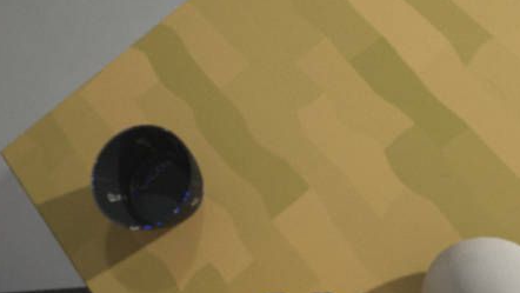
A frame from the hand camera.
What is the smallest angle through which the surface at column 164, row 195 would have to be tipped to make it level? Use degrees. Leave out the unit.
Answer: 0
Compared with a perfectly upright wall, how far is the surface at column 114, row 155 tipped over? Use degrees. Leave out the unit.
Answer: 6
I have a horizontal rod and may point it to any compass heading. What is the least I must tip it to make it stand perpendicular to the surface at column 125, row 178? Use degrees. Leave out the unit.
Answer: 11
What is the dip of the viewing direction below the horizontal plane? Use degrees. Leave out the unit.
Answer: 71
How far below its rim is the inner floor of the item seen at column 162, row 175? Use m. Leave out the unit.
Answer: 0.049
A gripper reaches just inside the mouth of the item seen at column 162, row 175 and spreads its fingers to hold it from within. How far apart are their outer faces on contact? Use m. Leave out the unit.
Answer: 0.060
